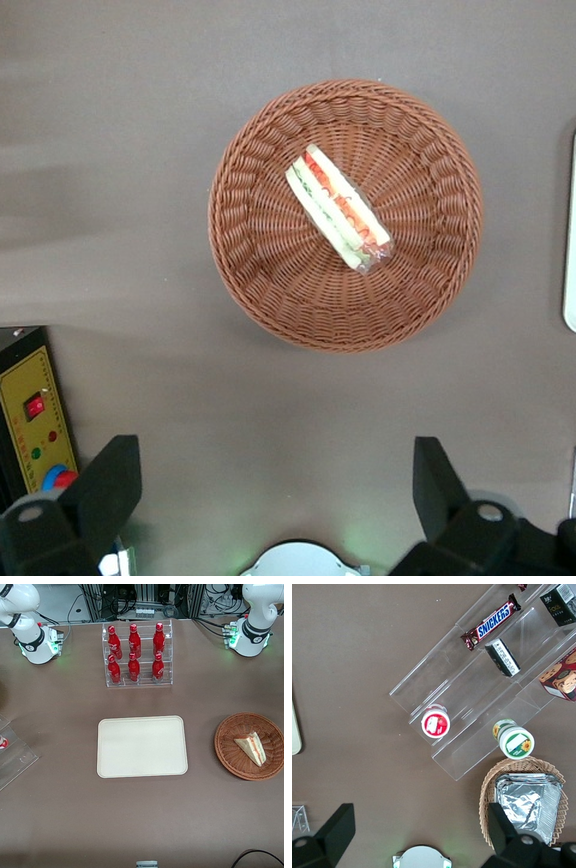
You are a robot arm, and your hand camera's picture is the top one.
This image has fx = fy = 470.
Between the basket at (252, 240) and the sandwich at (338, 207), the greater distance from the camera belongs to the basket.
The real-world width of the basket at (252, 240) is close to 0.290 meters.
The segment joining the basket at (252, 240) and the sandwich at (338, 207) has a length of 0.139 meters.
